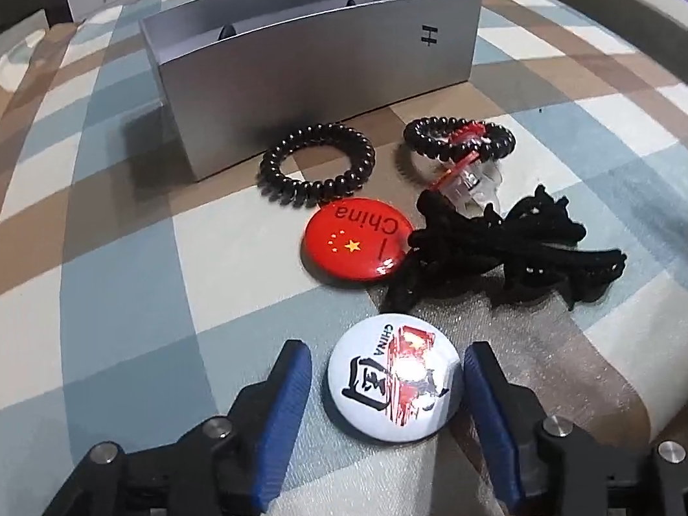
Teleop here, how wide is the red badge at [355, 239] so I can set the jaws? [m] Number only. 0.039
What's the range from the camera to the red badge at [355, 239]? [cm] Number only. 14.8
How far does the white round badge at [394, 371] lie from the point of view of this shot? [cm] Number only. 11.5
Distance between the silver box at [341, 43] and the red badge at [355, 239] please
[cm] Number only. 9.7
